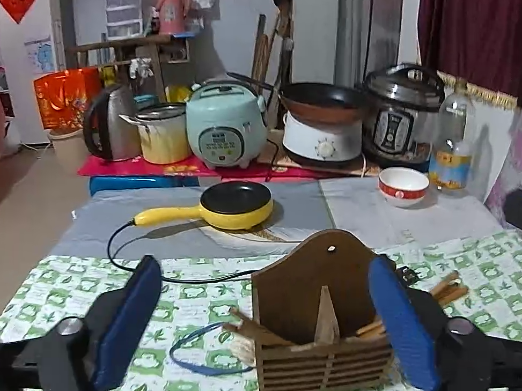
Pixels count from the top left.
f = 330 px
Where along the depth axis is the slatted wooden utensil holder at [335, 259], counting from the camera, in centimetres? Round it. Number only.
29

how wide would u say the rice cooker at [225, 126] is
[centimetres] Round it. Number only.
20

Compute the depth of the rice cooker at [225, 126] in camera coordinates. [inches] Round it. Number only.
31

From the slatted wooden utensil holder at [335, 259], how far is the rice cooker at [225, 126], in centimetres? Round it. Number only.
57

